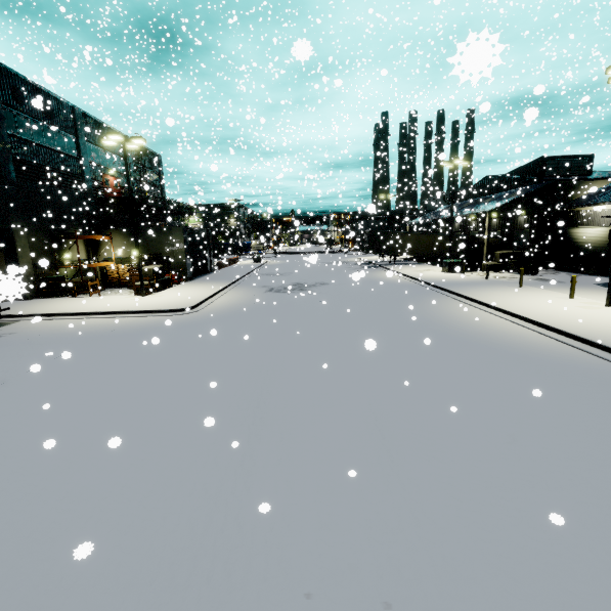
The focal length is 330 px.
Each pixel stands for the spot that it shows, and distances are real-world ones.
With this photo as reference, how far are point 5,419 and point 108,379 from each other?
2.33 m

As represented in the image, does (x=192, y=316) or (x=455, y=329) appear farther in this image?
(x=192, y=316)

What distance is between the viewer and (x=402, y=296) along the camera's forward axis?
20.5 meters

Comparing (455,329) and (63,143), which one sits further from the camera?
(63,143)

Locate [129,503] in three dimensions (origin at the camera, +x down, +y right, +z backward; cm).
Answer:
(291, -260, -486)

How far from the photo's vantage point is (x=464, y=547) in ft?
13.2

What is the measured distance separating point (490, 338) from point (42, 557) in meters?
12.8

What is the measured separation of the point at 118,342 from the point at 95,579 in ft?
34.3

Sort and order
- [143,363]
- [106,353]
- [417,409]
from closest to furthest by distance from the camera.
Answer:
[417,409]
[143,363]
[106,353]

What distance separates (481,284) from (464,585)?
22251mm

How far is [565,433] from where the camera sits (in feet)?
20.4

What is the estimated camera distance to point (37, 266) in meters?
23.2

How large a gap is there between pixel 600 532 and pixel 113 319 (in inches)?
729

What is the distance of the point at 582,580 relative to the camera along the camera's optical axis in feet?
11.8

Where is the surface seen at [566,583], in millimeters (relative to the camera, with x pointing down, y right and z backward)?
(2996, 2808, -3581)

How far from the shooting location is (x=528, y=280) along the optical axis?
24417 mm

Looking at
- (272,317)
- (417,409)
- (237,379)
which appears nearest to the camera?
(417,409)

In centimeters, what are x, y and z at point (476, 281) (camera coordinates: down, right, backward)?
(-170, 1235, -2371)

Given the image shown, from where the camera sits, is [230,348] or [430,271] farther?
[430,271]

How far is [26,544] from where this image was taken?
13.9 ft

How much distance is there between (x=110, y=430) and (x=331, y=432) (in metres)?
4.54

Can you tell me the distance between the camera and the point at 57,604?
11.5 feet

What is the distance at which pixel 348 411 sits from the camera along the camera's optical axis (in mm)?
7167
